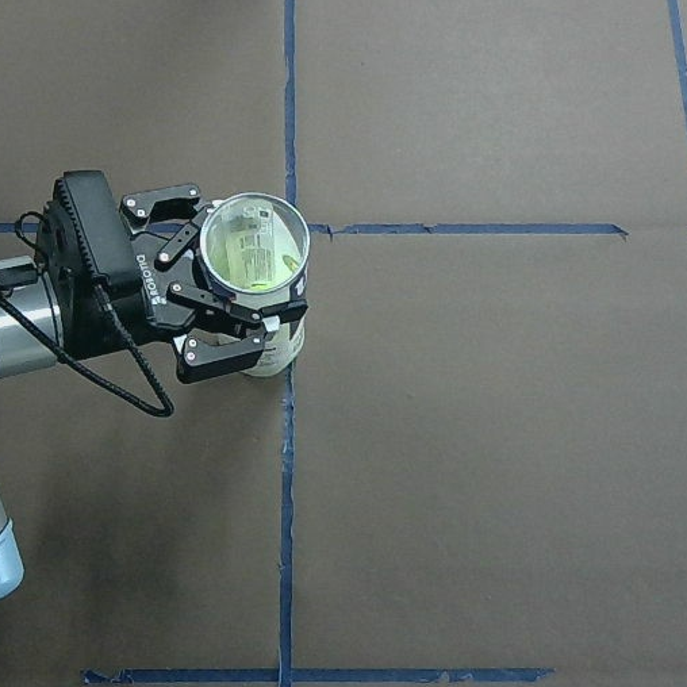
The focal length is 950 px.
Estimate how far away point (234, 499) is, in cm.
80.6
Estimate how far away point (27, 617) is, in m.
0.767
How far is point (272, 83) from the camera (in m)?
0.950
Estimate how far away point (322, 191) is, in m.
0.911
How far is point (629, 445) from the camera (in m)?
0.823
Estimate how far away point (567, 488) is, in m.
0.815
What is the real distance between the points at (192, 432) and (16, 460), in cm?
15.4
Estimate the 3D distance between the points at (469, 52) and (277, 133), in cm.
22.0
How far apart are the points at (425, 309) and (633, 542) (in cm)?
26.9
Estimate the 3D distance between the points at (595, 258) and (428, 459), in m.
0.255
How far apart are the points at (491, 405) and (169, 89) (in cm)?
44.7
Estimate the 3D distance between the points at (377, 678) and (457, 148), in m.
0.500
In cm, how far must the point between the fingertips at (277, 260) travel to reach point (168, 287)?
9.3
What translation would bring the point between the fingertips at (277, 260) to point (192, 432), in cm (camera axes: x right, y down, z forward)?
-7.9, 13.9, 12.6
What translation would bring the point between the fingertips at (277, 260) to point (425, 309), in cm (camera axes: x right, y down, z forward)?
12.9, 3.0, 16.7
